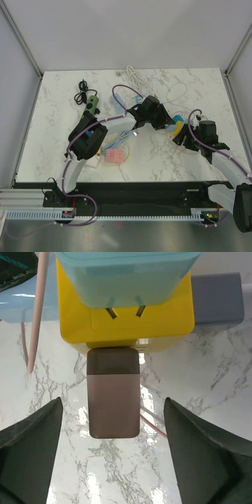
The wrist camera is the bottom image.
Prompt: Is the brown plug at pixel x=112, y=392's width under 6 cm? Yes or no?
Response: yes

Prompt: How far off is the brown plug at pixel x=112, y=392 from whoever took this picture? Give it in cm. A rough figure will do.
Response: about 11 cm

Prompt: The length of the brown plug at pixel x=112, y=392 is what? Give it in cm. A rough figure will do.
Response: about 5 cm

